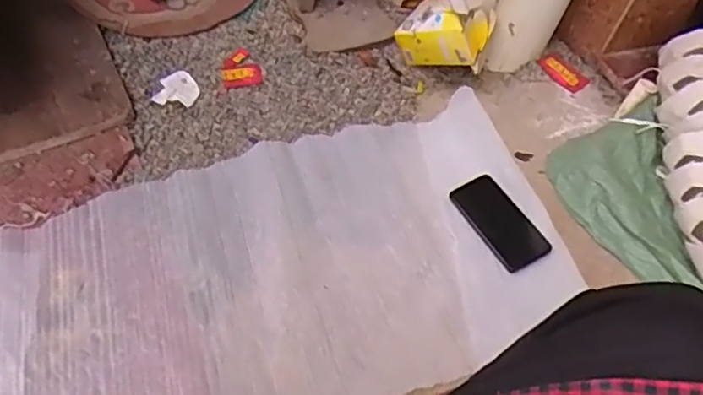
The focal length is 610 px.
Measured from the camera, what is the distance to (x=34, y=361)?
74.6cm

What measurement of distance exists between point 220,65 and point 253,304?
458 mm

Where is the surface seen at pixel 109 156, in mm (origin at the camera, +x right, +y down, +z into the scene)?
(-366, -62, 918)

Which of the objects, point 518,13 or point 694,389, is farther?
point 518,13

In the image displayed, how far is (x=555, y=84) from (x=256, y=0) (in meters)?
0.582

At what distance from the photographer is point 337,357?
776 millimetres

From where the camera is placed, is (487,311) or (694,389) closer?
(694,389)

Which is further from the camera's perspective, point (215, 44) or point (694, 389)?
point (215, 44)

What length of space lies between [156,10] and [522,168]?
0.723 m

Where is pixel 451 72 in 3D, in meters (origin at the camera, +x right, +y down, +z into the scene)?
(0.185, -0.232, 1.124)

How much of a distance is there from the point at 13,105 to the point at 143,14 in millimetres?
304

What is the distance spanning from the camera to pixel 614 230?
859 millimetres

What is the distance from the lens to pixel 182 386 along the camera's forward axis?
742 mm

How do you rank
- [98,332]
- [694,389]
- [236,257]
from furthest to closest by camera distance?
1. [236,257]
2. [98,332]
3. [694,389]

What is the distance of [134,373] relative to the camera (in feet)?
2.462

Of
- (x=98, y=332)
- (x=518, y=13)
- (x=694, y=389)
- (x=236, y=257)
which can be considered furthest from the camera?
(x=518, y=13)

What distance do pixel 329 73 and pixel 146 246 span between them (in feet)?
1.451

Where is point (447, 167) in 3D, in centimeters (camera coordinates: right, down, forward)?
(15.1, -4.7, 95.7)

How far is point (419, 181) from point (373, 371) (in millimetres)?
318

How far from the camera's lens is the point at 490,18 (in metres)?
1.052

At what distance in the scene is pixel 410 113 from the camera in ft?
3.457

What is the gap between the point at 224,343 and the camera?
78.1 cm

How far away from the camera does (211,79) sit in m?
1.041
